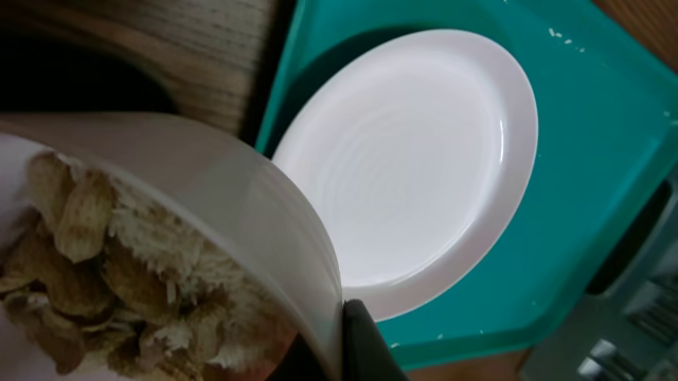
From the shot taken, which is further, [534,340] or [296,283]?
[534,340]

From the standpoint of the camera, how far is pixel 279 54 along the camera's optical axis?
155 millimetres

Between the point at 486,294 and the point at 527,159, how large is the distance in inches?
6.28

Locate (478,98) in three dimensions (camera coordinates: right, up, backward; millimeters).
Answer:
(81, 55, -203)

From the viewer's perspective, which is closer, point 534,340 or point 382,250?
point 382,250

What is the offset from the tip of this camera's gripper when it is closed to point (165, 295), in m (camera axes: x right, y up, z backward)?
(-0.054, 0.001, -0.013)

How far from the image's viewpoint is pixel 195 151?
0.268 ft

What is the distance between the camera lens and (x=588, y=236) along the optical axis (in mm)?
365

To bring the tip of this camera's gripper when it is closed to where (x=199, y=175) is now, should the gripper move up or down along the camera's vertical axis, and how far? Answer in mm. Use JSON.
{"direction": "up", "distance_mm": 37}

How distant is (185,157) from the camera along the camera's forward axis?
76 mm

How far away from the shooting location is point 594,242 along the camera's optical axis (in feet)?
1.233

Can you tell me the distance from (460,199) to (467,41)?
0.357 ft

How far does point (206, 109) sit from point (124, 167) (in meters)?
0.100

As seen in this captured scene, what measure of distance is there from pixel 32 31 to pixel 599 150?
1.236 ft

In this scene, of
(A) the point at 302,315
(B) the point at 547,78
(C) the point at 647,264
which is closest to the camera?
(A) the point at 302,315

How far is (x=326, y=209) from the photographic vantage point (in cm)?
19.9

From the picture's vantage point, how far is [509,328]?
39.1 centimetres

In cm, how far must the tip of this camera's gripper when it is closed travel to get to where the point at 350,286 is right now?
14.6

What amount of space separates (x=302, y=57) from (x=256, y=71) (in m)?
0.021

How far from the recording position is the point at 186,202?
0.063 meters

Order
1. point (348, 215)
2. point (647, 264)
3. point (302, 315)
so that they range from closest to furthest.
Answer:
point (302, 315) → point (348, 215) → point (647, 264)

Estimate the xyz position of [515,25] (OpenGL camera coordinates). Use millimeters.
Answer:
(102, 96, -199)

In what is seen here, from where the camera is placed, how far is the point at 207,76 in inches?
5.79

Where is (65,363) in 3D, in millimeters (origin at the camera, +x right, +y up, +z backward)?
(-93, -58, -115)

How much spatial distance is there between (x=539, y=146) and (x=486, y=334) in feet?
0.729

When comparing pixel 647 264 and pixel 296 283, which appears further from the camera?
pixel 647 264

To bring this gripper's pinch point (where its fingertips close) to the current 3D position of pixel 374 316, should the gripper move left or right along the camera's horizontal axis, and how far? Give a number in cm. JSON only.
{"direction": "right", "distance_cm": 2.4}
